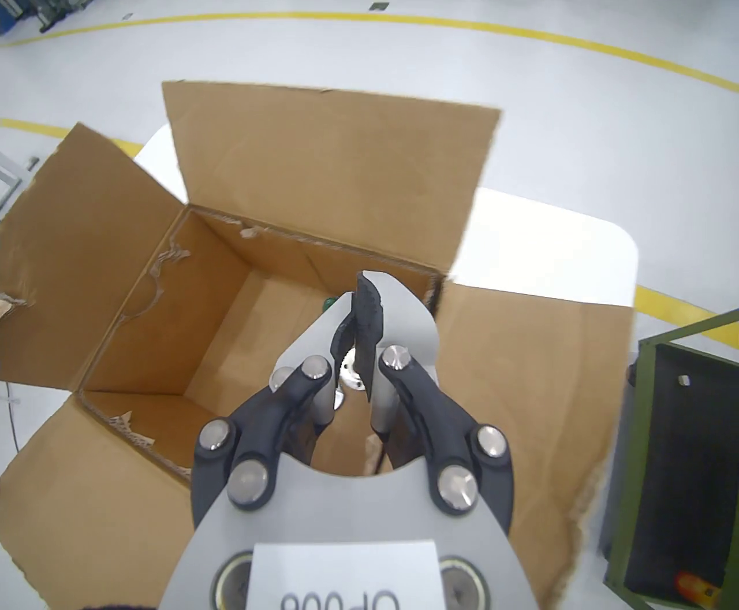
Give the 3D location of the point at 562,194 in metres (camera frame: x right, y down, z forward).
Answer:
(0.837, -0.412, 1.093)

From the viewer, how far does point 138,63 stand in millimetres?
1983

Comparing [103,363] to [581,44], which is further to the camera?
[581,44]

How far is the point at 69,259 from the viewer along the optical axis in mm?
236

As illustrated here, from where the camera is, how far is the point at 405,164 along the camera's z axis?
0.668ft

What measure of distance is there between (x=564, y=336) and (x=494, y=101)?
1.604 meters

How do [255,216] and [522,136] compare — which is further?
[522,136]

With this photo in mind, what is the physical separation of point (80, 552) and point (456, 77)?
196.4cm

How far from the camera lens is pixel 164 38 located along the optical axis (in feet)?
6.773

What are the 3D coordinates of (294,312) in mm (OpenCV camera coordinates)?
(-98, 28, 419)

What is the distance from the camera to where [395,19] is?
1661 millimetres

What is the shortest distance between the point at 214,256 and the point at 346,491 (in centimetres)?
38.9

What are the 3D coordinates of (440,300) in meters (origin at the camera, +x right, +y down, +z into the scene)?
(0.067, 0.005, 0.230)

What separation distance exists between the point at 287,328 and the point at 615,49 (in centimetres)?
228.5

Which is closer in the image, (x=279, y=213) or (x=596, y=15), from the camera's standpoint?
(x=279, y=213)

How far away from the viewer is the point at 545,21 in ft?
4.836

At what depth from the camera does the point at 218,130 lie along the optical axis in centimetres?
24.8

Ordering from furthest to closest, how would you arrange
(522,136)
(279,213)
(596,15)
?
(596,15) → (522,136) → (279,213)

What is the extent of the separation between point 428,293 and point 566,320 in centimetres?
10.1

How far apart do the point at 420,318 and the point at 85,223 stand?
0.314m

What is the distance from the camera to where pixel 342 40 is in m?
1.657

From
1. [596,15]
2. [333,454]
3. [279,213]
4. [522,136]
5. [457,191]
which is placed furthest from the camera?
[596,15]

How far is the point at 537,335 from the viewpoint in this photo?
0.585 ft
